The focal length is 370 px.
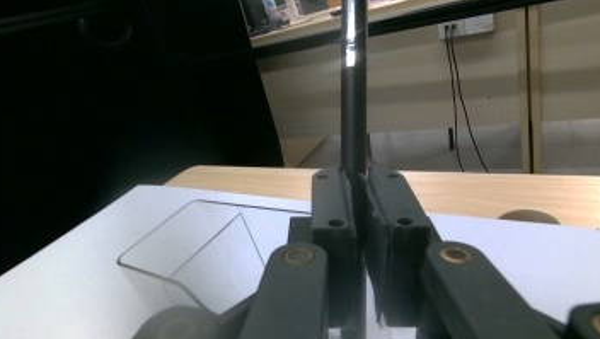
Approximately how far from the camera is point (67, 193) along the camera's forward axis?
1.17m

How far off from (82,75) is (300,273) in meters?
1.38

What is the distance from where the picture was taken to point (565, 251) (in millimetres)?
236

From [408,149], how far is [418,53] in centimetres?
66.5

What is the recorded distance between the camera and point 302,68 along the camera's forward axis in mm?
1579

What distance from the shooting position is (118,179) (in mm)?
1301

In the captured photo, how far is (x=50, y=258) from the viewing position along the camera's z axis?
1.534 ft

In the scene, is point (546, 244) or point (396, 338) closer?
point (396, 338)

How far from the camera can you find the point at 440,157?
1716 millimetres

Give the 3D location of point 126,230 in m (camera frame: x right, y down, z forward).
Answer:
(-0.214, 0.076, 0.471)

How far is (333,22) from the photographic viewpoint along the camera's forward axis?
123.7 centimetres

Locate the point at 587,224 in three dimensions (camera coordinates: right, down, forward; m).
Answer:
(0.228, 0.043, 0.279)

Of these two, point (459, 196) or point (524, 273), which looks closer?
point (524, 273)

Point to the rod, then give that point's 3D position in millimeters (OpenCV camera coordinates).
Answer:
(353, 74), at (14, -25, 96)

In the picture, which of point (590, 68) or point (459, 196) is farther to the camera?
point (590, 68)

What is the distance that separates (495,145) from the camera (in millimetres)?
1505

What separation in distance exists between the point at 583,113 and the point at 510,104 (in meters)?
0.23

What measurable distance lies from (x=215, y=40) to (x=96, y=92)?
427mm

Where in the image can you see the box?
(190, 247)
